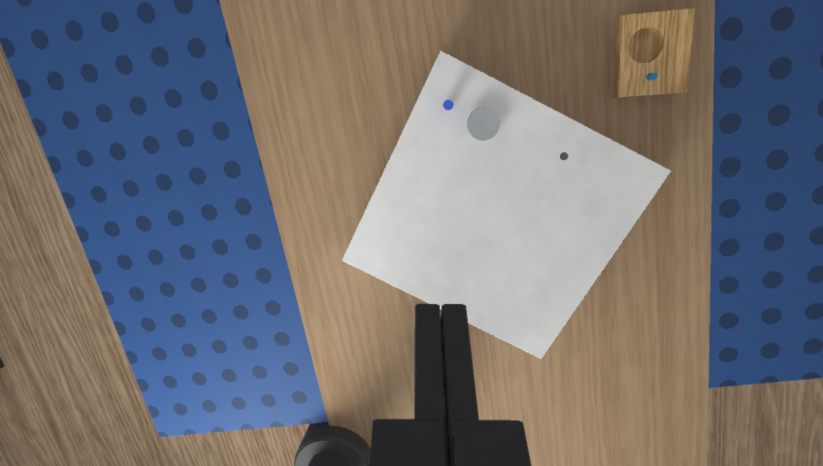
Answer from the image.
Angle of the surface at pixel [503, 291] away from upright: 90 degrees
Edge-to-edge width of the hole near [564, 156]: 7 millimeters
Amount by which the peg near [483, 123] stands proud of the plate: 7 millimeters
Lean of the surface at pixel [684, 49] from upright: 90 degrees
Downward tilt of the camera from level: 73 degrees
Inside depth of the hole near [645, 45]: 9 millimeters
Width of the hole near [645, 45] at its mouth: 27 millimeters
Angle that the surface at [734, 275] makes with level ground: 0 degrees
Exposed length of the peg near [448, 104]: 39 millimeters
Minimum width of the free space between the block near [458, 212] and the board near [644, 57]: 34 millimeters
